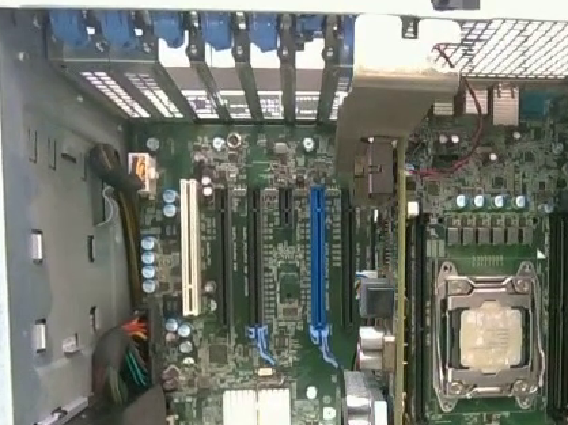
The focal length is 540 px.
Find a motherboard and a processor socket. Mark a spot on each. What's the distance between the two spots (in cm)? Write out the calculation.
Motherboard: pixel (264, 251), depth ≈ 35.1 cm
Processor socket: pixel (487, 315), depth ≈ 36.1 cm
Difference in the image plane ≈ 15.5 cm
Depth difference = 36.1 - 35.1 = 1.0 cm
Straight-line distance = sqrt(difference in the image plane^2 + depth difference^2) = sqrt(15.5^2 + 1.0^2) = 15.5 cm
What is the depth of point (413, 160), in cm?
35.6
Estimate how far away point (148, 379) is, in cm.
32.6
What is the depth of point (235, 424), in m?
0.35
